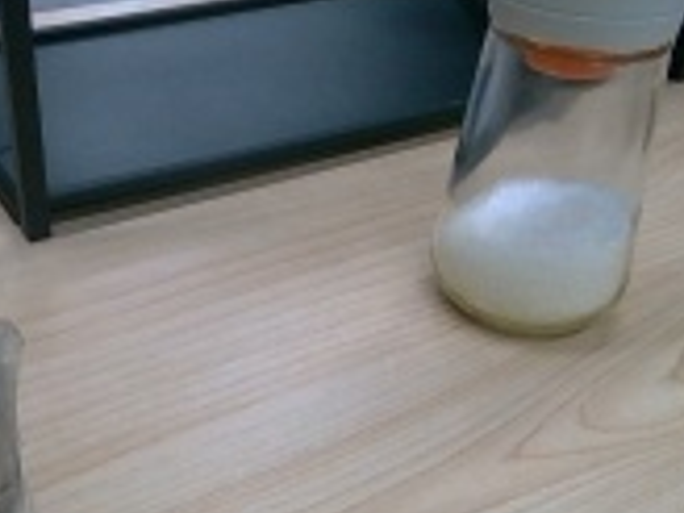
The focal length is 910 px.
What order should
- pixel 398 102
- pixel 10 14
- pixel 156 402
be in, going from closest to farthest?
pixel 156 402 → pixel 10 14 → pixel 398 102

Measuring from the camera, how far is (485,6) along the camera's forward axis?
694 millimetres

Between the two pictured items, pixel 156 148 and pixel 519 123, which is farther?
pixel 156 148

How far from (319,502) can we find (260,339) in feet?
0.26

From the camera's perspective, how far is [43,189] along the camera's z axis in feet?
1.19

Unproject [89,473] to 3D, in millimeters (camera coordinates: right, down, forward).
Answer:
(-72, 62, 250)

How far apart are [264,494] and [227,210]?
176 mm

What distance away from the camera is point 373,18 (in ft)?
2.09

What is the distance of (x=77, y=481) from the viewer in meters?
0.25

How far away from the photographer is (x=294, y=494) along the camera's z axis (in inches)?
10.01

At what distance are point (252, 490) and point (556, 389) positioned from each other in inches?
4.56

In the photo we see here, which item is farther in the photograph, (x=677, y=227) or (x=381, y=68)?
(x=381, y=68)

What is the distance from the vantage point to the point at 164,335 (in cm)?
31.4

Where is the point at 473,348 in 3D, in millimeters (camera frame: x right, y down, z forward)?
(44, 33, 331)

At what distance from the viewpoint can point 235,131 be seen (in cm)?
44.6

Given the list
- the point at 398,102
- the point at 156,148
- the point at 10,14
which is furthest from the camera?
the point at 398,102

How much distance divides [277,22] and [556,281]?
0.34 m

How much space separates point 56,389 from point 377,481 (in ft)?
0.34

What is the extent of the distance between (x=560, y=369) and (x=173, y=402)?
13.4 cm

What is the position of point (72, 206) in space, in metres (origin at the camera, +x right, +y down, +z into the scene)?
(-0.117, -0.022, 0.381)

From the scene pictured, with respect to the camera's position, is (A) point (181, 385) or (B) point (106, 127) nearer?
(A) point (181, 385)

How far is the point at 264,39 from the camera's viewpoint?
57.9 centimetres

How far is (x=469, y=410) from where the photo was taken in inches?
11.75
